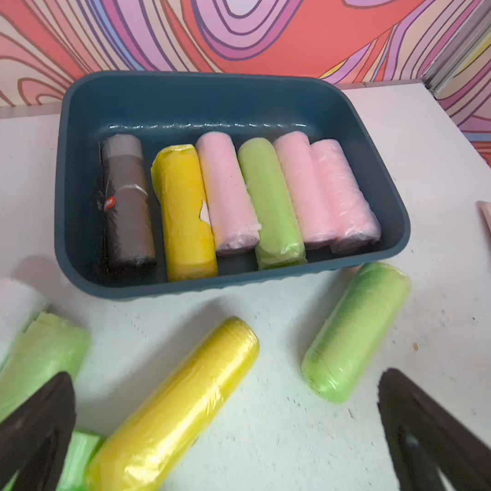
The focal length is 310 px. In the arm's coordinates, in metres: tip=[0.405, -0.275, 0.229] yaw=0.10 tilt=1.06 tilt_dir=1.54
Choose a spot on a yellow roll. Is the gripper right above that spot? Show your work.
Yellow roll: at (176, 402)
Where the gripper would land: (174, 413)
Error right in the picture ≈ 0.001 m
Error up in the picture ≈ 0.007 m
Picture right, in the arm's axes = (cos(yaw), sin(yaw)) = (cos(0.10), sin(0.10)) = (0.995, 0.100)
Picture up, in the arm's axes = (-sin(yaw), cos(yaw)) = (-0.100, 0.995)
Move = error right × picture right + error up × picture up = 0.001 × (0.995, 0.100) + 0.007 × (-0.100, 0.995) = (0.000, 0.007) m
Target = tip + move = (0.405, -0.275) + (0.000, 0.007) = (0.405, -0.268) m
Distance to move = √(0.000² + 0.007²) = 0.007 m
Lined up (within 0.02 m)? 0.007 < 0.02, so yes
